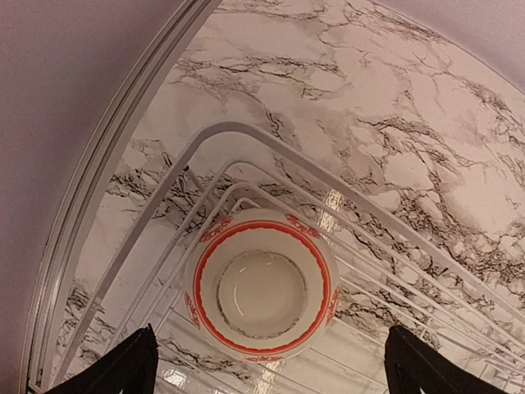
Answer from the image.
- Seen from the camera, does the rack at <383, 283> have to move closer or farther to get over to the bowl at <261, 277>? Return JSON.
- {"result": "closer"}
- Robot gripper fingers open to 0.043 metres: is the bowl at <261, 277> too wide to fit between them? Return JSON.
- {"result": true}
- Relative position in the image: is the bowl at <261, 277> right or left of the rack at <383, 283>? Return JSON.
- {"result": "left"}
